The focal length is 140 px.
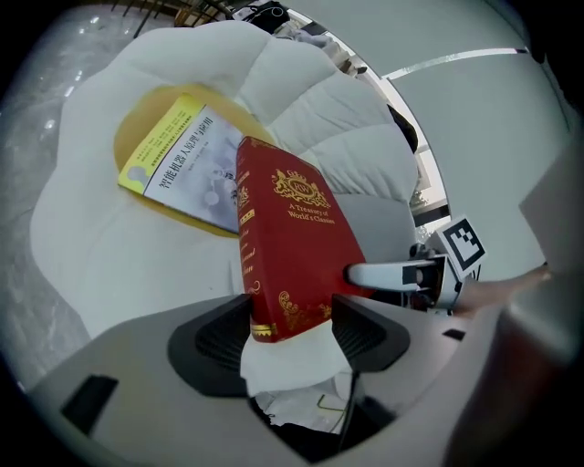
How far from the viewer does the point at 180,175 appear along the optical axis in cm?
16.1

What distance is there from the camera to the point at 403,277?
115 mm

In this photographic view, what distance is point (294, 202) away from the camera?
160mm

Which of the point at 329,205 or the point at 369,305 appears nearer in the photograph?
the point at 369,305

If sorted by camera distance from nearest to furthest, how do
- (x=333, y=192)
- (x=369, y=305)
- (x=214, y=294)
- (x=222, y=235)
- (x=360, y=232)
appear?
(x=369, y=305), (x=214, y=294), (x=222, y=235), (x=360, y=232), (x=333, y=192)

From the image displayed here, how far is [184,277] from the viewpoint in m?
0.143

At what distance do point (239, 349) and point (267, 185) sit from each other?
15.3 centimetres

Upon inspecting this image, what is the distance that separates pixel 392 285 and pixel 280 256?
0.119 meters

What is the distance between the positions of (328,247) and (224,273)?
0.480ft

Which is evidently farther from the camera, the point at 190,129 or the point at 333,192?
the point at 333,192

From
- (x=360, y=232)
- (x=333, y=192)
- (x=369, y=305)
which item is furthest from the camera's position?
(x=333, y=192)

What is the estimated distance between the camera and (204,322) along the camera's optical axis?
0.044m

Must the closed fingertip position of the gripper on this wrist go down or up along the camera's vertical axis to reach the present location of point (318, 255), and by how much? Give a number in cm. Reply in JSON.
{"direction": "up", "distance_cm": 2.7}

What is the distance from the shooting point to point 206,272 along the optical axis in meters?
0.165

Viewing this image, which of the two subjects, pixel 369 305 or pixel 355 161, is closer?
pixel 369 305

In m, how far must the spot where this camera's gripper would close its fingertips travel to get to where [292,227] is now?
0.060

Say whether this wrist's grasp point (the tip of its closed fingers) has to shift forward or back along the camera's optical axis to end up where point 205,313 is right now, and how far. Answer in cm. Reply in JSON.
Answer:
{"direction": "back", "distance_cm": 5.9}

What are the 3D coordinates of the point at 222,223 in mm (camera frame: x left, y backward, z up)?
(105, -197, 9)

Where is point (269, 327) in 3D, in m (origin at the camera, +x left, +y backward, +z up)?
(0.014, -0.081, -0.066)

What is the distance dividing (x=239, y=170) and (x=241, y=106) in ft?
1.011

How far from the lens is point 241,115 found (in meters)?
0.274

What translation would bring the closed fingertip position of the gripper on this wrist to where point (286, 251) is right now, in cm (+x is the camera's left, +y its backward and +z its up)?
(1.2, -0.1, 3.6)

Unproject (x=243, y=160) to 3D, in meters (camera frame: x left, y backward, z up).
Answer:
(0.062, -0.162, 0.090)

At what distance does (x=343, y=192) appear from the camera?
31.5cm

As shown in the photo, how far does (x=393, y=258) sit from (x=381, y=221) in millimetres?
90

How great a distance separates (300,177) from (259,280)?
0.124m

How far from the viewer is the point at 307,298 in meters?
0.104
